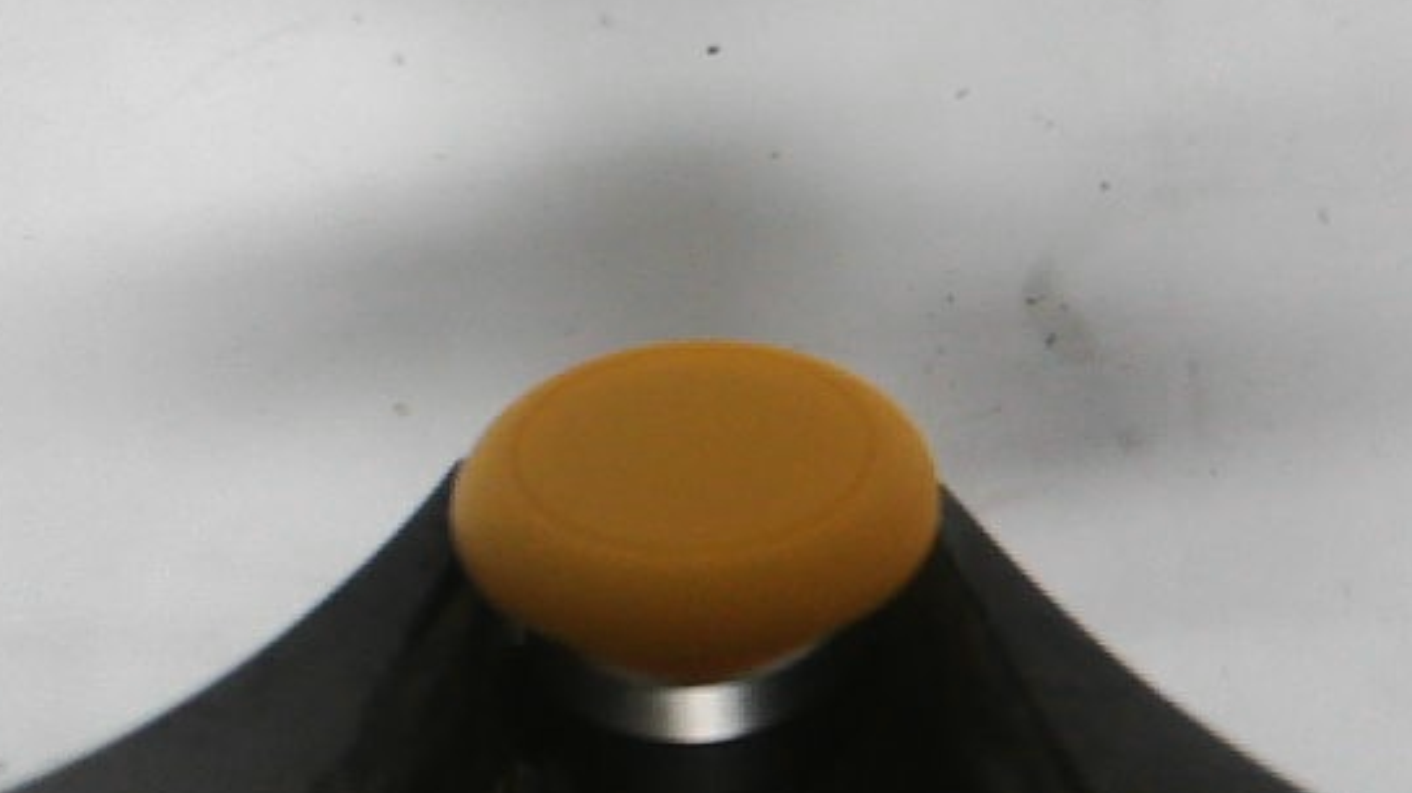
Is the button's width bigger than 63 mm? (yes/no)
no
